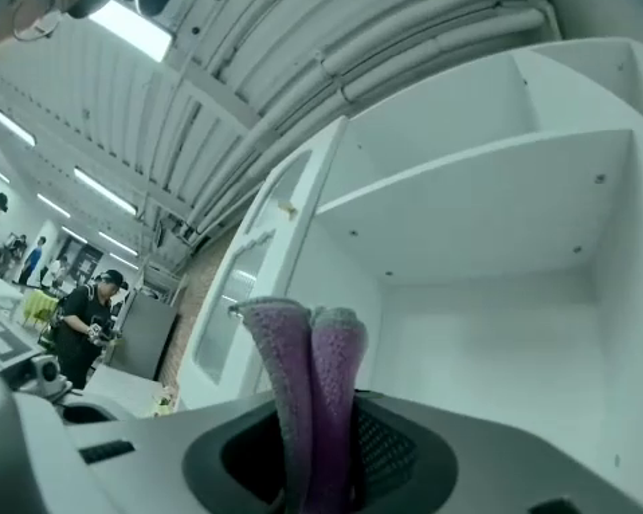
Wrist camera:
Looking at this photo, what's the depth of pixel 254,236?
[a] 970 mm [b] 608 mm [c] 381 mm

c

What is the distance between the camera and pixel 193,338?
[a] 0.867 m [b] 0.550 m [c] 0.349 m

c

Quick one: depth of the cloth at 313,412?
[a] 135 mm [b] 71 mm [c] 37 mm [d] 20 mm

b

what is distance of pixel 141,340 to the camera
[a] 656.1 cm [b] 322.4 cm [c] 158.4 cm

c

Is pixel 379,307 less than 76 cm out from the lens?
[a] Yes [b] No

a

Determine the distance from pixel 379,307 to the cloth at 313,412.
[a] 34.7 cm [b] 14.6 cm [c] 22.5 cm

a

